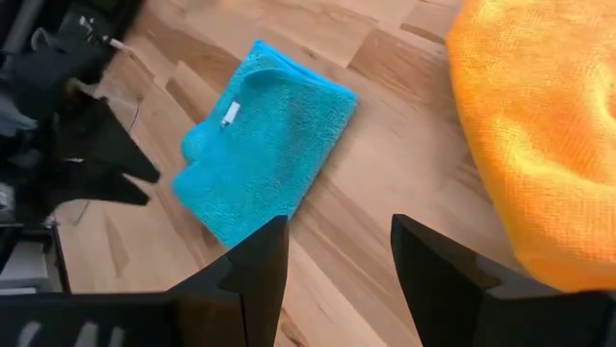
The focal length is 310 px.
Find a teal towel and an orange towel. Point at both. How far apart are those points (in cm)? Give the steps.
Teal towel: at (255, 157), depth ≈ 27.3 cm
Orange towel: at (531, 47), depth ≈ 15.9 cm
Gap across the image ≈ 17.1 cm
Depth gap = 27.3 - 15.9 = 11.4 cm
Total distance = √(gap across the image² + depth gap²) = √(17.1² + 11.4²) = 20.6 cm
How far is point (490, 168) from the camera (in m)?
0.158
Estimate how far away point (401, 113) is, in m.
0.219
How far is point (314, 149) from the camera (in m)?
0.242
